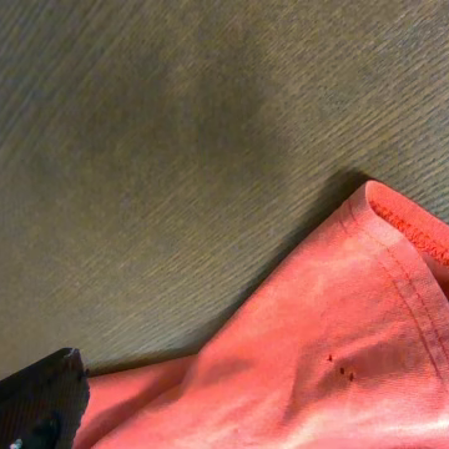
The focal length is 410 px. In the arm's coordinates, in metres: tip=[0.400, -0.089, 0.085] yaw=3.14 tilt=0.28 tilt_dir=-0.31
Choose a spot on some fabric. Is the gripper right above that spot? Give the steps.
Fabric: at (329, 369)
Going straight down, the gripper lands at: (327, 241)
Offset right in the picture ≈ 0.005 m
Offset up in the picture ≈ -0.063 m
Picture right, in the arm's axes = (cos(yaw), sin(yaw)) = (cos(3.14), sin(3.14)) = (-1.000, 0.002)
Picture up, in the arm's axes = (-sin(yaw), cos(yaw)) = (-0.002, -1.000)
Move = offset right × picture right + offset up × picture up = 0.005 × (-1.000, 0.002) + (-0.063) × (-0.002, -1.000) = (-0.005, 0.063) m
Target = tip + move = (0.400, -0.089) + (-0.005, 0.063) = (0.395, -0.026) m
Distance to move = √((-0.005)² + 0.063²) = 0.063 m
Lined up (within 0.02 m)? 0.063 ≥ 0.02, so no
